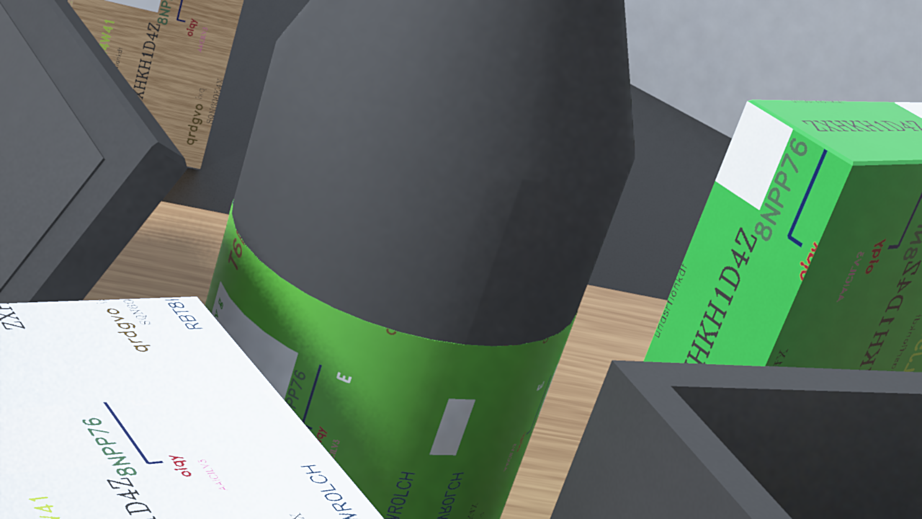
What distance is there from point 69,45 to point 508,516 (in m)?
0.293

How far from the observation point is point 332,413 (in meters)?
0.321

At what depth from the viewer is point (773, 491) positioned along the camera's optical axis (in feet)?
1.004

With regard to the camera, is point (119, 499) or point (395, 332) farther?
point (395, 332)

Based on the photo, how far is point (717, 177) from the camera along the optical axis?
1.462ft

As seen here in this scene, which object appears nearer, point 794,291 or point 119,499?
point 119,499

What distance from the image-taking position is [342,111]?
30.2cm

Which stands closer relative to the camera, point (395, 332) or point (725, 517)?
point (725, 517)

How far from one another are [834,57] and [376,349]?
3.436 m

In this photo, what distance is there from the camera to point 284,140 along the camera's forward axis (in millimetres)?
314

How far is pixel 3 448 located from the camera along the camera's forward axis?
0.716 ft

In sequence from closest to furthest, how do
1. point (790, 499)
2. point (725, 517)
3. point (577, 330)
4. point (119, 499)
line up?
point (119, 499) → point (725, 517) → point (790, 499) → point (577, 330)

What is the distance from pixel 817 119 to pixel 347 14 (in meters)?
0.176

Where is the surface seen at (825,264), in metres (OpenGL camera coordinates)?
(0.095, -0.001, -0.430)

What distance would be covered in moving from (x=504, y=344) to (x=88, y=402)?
106mm

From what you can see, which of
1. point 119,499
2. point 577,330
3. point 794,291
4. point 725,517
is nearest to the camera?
point 119,499

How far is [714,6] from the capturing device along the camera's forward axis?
3.776 m

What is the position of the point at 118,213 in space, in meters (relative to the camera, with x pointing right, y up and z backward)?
(-0.057, 0.008, -0.272)

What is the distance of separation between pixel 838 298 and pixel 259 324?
185mm

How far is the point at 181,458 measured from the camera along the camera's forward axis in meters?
0.229

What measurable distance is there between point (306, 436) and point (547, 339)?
9.6 cm

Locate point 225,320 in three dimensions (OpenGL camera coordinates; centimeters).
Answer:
(-4.8, -1.2, -33.2)

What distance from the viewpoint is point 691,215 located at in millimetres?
3260
